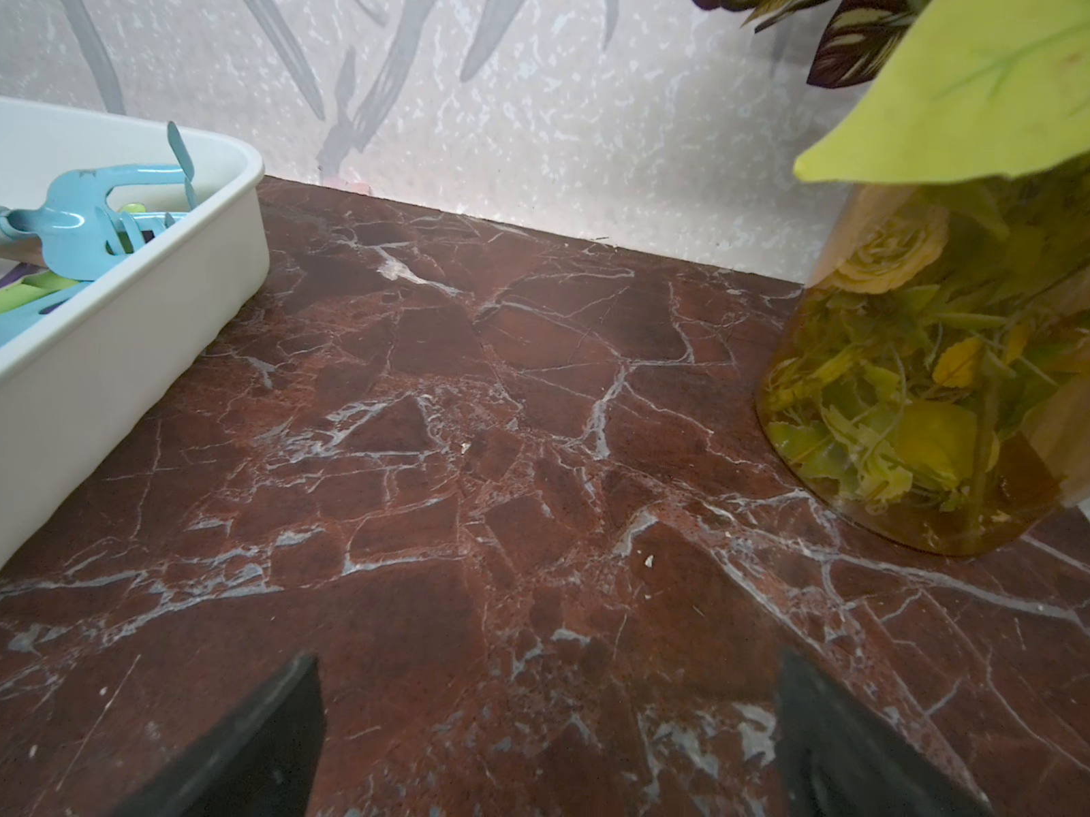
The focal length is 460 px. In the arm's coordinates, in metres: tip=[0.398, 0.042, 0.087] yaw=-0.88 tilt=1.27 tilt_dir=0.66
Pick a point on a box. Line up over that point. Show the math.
Box: at (81, 396)
Where the gripper would land: (520, 766)
Offset right in the picture ≈ -0.176 m
Offset up in the picture ≈ 0.096 m
Picture right, in the arm's axes = (cos(yaw), sin(yaw)) = (cos(-0.88), sin(-0.88)) = (0.637, -0.771)
Picture up, in the arm's axes = (-sin(yaw), cos(yaw)) = (0.771, 0.637)
Move = offset right × picture right + offset up × picture up = -0.176 × (0.637, -0.771) + 0.096 × (0.771, 0.637) = (-0.038, 0.197) m
Goal = tip + move = (0.398, 0.042) + (-0.038, 0.197) = (0.360, 0.239) m
Length of the move = √((-0.038)² + 0.197²) = 0.201 m
Lined up before moving (within 0.02 m)? 0.201 ≥ 0.02, so no
